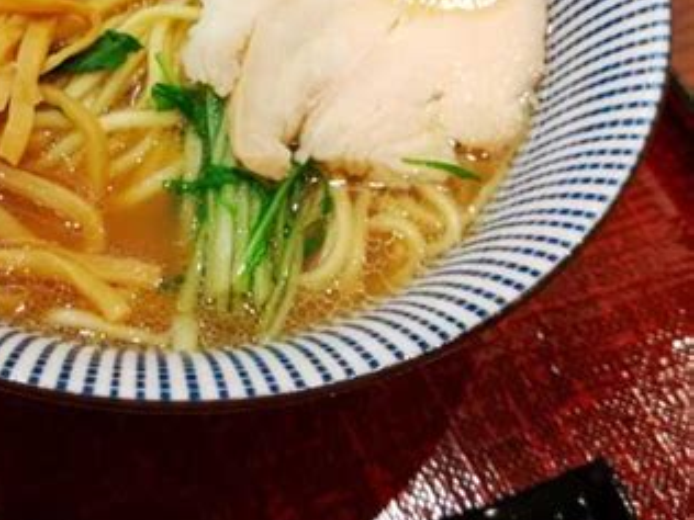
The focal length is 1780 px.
**Question:** How much is the width of the green leafy garnish seen at (x=240, y=218)? In mm, please.
**Answer:** 30mm

